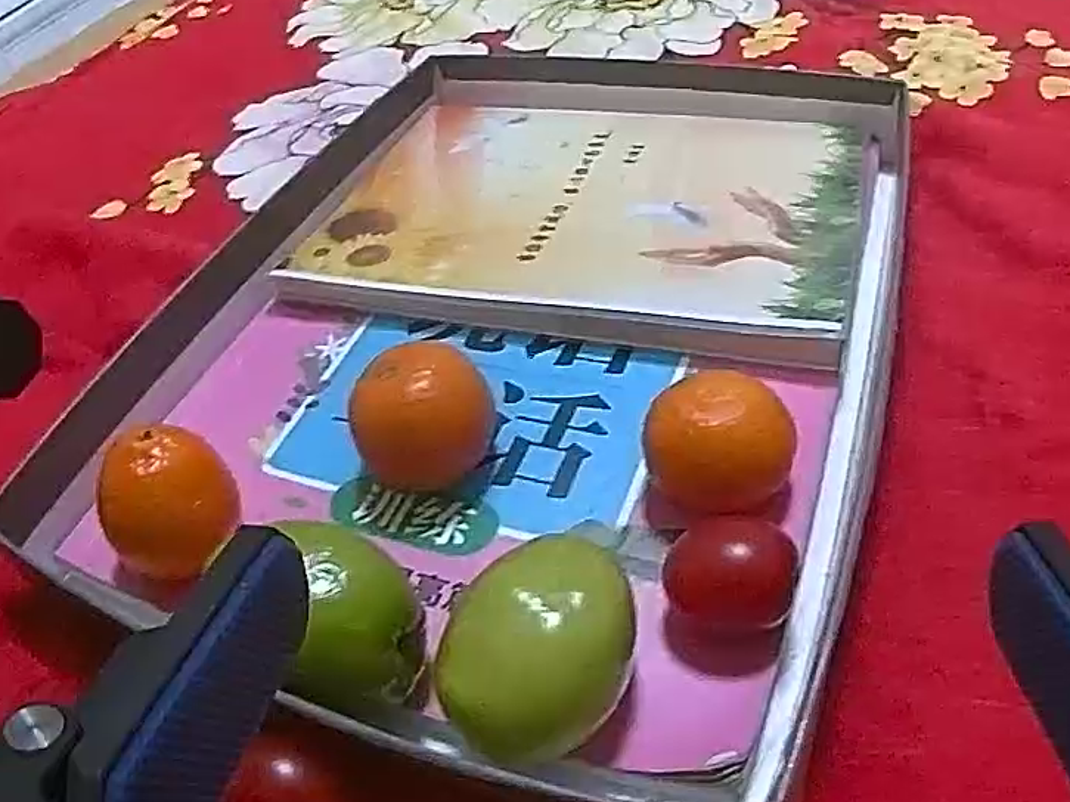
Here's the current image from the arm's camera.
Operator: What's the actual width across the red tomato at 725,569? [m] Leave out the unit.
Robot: 0.030
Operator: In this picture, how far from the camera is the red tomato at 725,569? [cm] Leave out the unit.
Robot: 19.2
